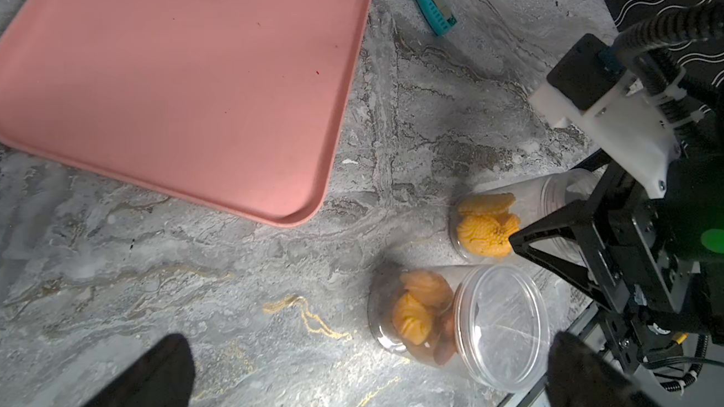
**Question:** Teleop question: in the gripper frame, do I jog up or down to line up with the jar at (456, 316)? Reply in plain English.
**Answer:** It's down in the gripper's frame.

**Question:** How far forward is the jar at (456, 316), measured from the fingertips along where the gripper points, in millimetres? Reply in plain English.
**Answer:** Something like 87 millimeters.

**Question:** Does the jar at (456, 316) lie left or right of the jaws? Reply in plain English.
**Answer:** For the jar at (456, 316), it's right.

